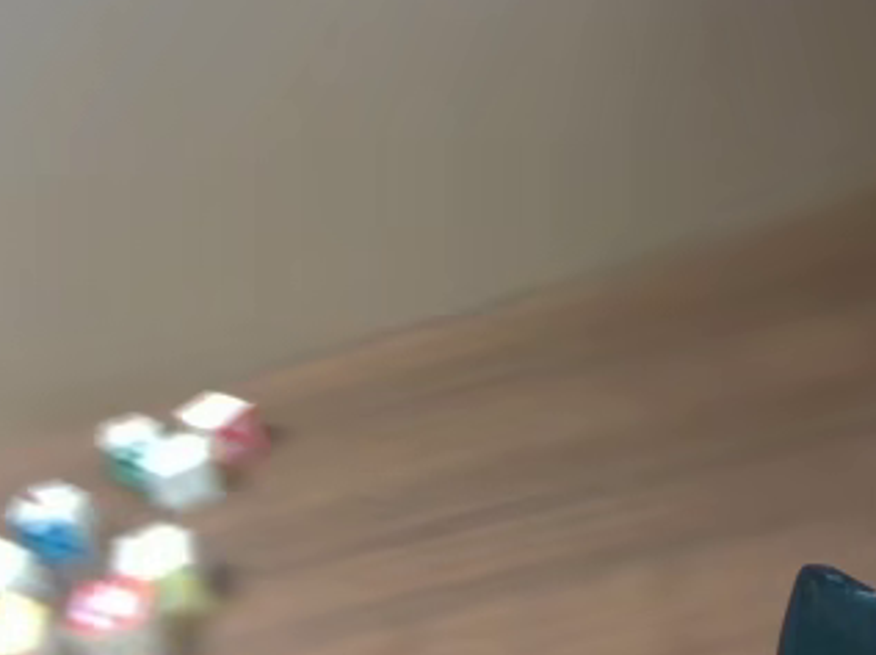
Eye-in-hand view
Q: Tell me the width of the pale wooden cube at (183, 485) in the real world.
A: 41 millimeters
